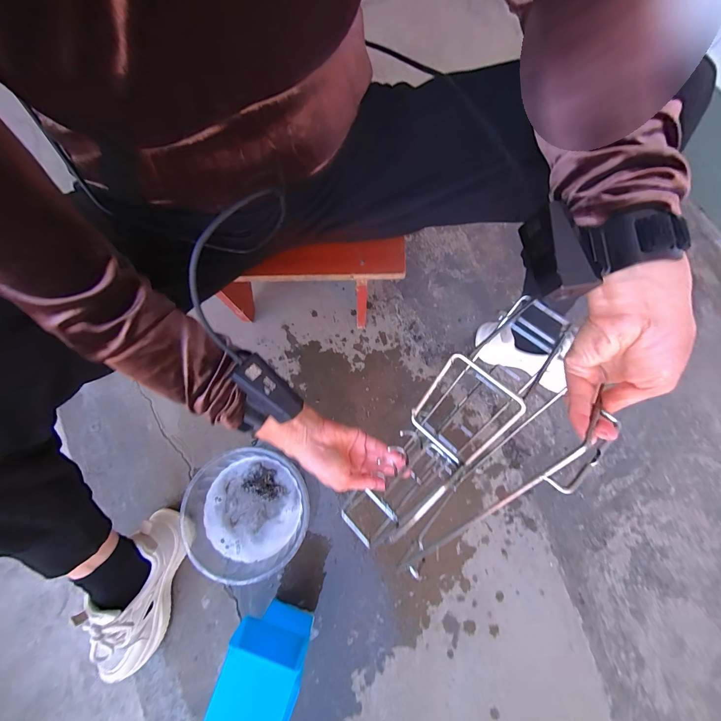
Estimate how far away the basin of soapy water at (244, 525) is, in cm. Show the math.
Edge pixels: (244, 446), (244, 586)
True size ≈ 25.1 cm
Apparent size = 586 − 446 = 140 px
Focal length ≈ 310 px
Depth = focal length × true size ÷ apparent size = 310 × 25.1 ÷ 140 = 55.6 cm
